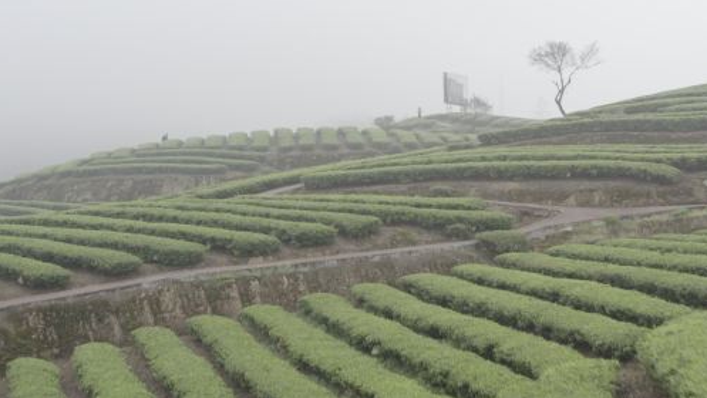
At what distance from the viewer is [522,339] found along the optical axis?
17.5 m

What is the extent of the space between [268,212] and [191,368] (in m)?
16.7

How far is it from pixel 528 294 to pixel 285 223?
13541mm

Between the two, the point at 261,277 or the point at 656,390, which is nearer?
the point at 656,390

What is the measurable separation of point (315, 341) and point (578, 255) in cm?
1285

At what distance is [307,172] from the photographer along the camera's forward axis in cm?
4991

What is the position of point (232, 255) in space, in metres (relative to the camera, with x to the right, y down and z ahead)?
(-5.70, 2.65, 28.91)

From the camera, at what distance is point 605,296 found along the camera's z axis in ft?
65.4

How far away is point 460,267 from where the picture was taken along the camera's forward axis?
84.9 ft

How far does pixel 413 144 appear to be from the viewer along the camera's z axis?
76944 millimetres

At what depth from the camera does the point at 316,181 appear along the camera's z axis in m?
44.6

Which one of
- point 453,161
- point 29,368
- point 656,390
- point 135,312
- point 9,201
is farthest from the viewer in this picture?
point 9,201

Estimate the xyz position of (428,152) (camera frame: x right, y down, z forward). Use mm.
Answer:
(6777, -4176, 56423)

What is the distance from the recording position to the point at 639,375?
15037 mm

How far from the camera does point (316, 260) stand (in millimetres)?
27761

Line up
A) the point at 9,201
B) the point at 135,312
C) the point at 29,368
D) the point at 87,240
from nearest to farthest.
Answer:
the point at 29,368, the point at 135,312, the point at 87,240, the point at 9,201

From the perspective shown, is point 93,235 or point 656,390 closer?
point 656,390

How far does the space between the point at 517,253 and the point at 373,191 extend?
16.3 meters

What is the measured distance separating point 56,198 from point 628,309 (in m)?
64.6

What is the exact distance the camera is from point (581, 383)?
14.2 meters

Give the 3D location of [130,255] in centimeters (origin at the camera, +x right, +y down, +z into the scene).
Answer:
(-983, 247, 2683)

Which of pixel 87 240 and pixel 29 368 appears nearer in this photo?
pixel 29 368

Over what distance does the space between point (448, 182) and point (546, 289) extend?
21.1 metres
